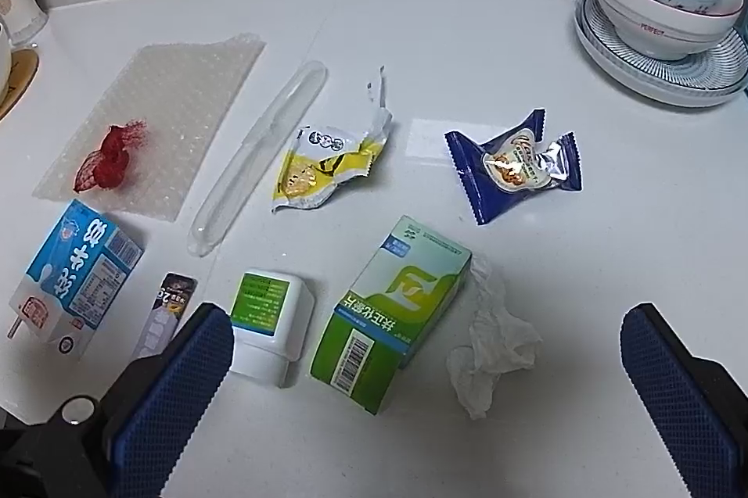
If the small white-and-green box at pixel (271, 321) were picked up and set down at the green carton at pixel (393, 313), it would have traveled across the image to the right.
Which way the crumpled tissue moves to reach the small white-and-green box at pixel (271, 321), left or right in the image: left.
